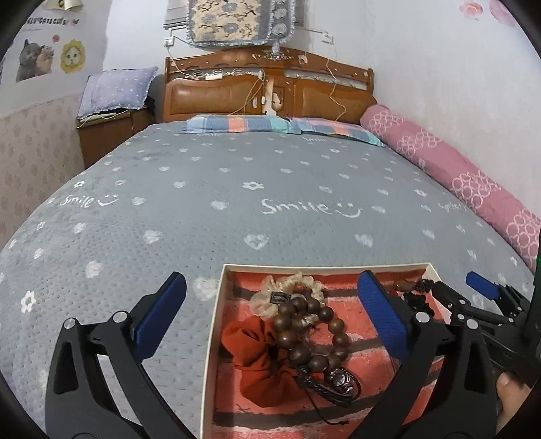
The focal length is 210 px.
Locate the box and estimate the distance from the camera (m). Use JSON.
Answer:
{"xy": [215, 325], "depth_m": 0.185}

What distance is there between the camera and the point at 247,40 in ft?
3.85

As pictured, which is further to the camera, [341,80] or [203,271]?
[341,80]

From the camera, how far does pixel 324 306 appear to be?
0.23m

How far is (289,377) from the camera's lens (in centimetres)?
14.1

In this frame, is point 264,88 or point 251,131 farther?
point 264,88

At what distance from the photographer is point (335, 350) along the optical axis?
18.0cm

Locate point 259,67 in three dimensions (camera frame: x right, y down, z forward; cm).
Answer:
(-9.0, -117.2, 135.7)

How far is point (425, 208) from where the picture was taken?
20.12 inches

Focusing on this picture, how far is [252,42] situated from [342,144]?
106.7 cm

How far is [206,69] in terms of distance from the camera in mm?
1309

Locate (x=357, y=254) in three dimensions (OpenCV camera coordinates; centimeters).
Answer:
(14.9, 6.7, 33.5)

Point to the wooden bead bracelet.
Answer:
(313, 333)

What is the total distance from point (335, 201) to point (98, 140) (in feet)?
5.55

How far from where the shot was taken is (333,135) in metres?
1.20

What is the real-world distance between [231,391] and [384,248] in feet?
1.14

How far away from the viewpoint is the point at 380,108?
4.296 feet

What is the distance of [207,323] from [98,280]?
18.8 cm

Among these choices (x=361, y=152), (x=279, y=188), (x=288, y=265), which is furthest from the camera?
(x=361, y=152)
